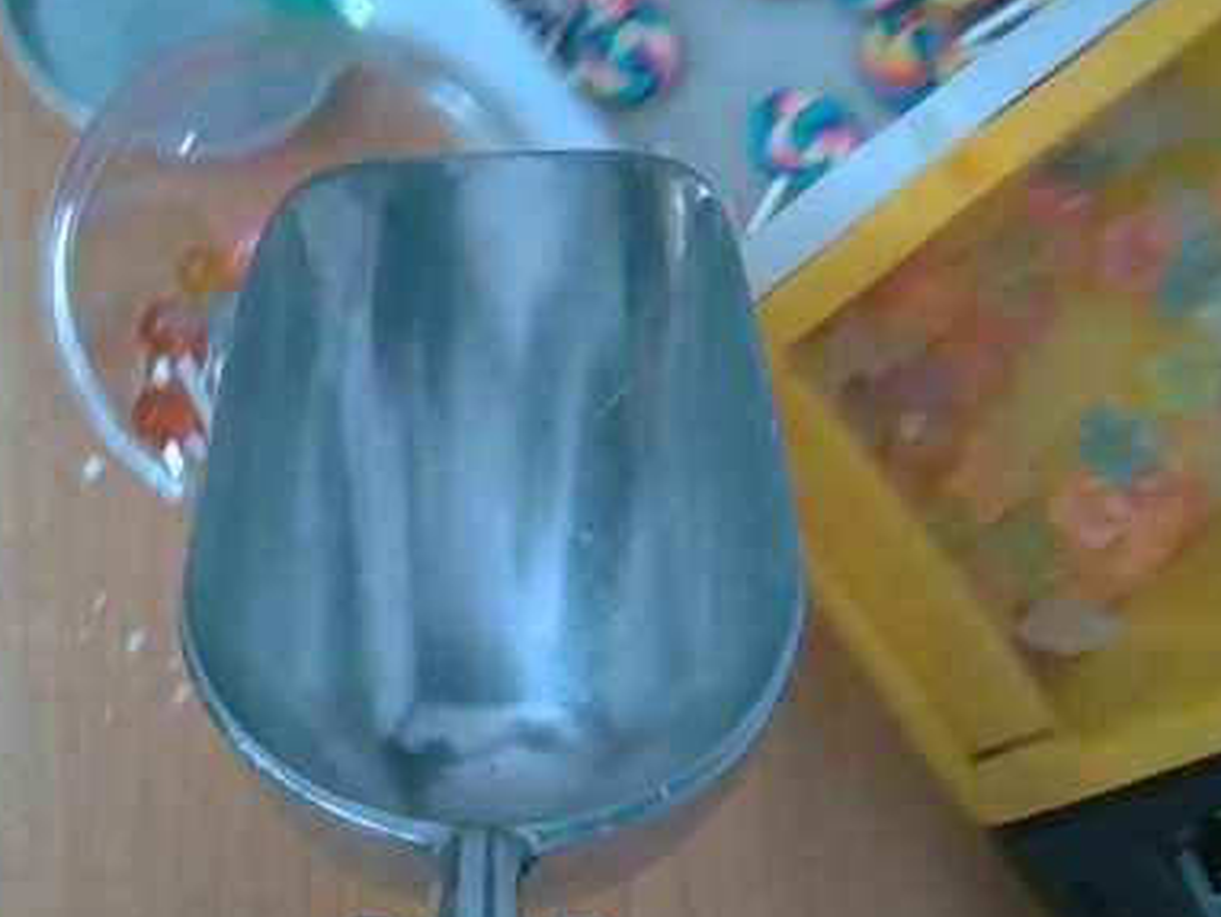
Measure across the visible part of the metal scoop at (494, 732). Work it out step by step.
Actual size ≈ 4.4 cm
Endpoints: (225, 732), (757, 732)
Size in pixels = 757 - 225 = 532 px
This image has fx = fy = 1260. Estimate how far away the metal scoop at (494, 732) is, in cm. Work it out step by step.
Depth = focal length × actual size / size in pixels = 1260 × 4.4 / 532 = 10.4 cm
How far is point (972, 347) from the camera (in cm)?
30.4
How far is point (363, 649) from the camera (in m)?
0.110
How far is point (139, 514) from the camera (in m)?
0.289
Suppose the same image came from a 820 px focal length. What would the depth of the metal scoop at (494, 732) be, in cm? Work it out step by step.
Depth = focal length × actual size / size in pixels = 820 × 4.4 / 532 = 6.8 cm
